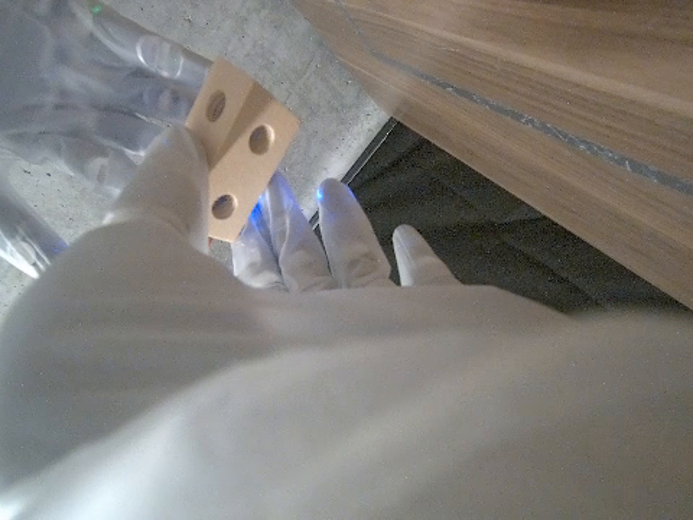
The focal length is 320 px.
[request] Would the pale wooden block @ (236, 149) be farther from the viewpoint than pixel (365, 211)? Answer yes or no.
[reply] No
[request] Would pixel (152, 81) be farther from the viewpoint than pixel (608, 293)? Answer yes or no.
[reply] No
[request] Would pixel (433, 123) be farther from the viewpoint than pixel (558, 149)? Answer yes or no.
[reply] Yes
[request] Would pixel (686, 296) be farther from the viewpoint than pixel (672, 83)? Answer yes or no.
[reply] Yes
